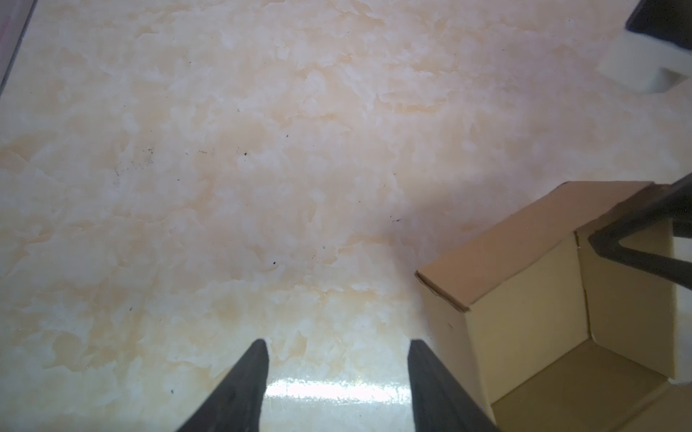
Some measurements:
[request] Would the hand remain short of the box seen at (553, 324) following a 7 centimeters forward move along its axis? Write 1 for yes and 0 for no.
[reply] 1
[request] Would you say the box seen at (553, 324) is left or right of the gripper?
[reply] Right!
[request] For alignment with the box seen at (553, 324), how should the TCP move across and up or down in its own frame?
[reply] Right by 19.6 centimeters / down by 9.5 centimeters
